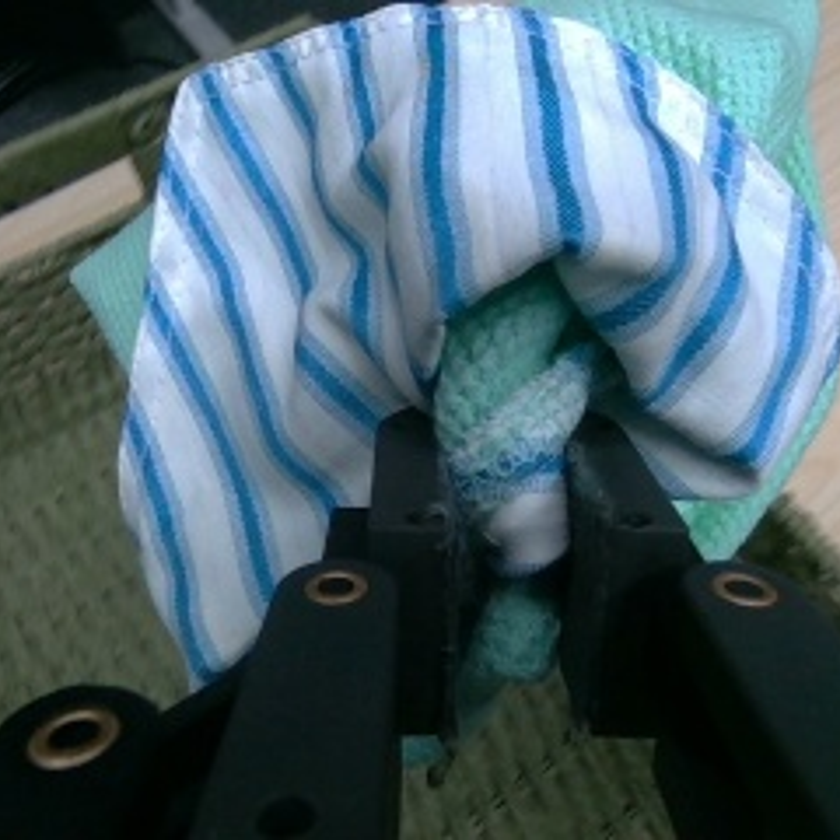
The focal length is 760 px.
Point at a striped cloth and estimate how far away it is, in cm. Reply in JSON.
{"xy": [428, 148], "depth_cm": 8.3}
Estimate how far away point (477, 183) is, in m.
0.08
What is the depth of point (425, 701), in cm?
8.0
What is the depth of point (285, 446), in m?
0.11
